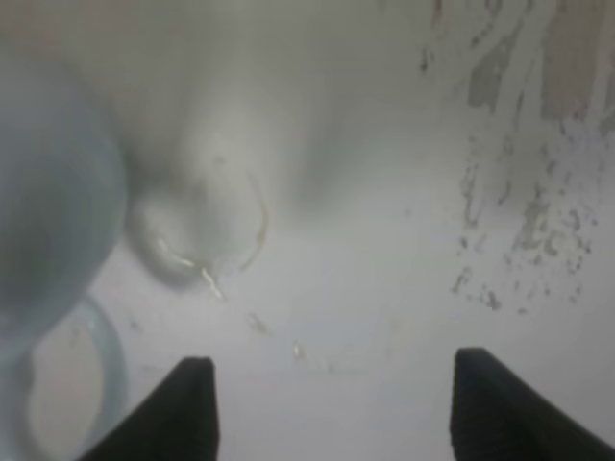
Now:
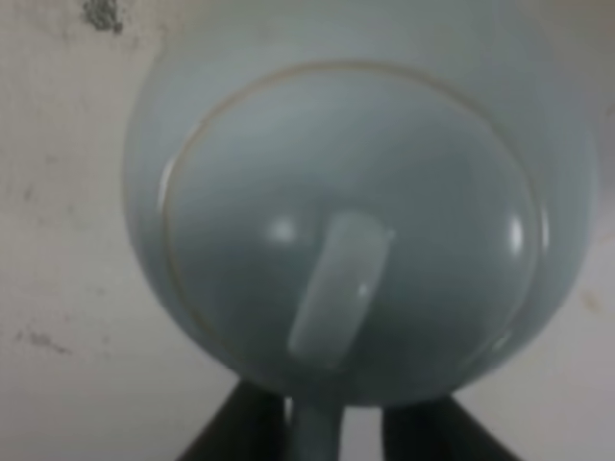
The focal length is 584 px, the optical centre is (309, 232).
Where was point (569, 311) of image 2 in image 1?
[242, 333]
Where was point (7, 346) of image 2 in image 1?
out of view
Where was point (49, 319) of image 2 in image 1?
out of view
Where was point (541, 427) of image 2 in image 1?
[255, 444]
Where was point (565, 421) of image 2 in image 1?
[273, 434]
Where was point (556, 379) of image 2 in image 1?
[252, 397]
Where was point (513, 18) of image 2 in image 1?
[117, 101]
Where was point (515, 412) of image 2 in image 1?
[228, 433]
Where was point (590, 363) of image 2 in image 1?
[274, 377]
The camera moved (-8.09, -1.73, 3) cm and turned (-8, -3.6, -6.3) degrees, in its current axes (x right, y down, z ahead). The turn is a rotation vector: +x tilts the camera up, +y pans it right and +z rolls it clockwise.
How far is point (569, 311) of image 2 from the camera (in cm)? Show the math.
In image 1: (242, 333)
Lens distortion: small
With the camera's turn undone = (242, 333) rotated by (8, 3.6, 6.3) degrees = (274, 245)
Parallax in x = 274 - 569 = -295 px
Pixels from centre = 274 - 309 = -35 px
Depth = (focal length * move right - pixels from centre * move ahead) / parallax = (584 * (-8.09) - (-35) * 3) / (-295) = (-4724.56 - (-105)) / (-295) = -4619.56 / (-295) = 15.7 cm
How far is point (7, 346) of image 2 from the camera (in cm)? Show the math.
In image 1: out of view, so can't triangulate
Estimated depth ~ 18.8 cm
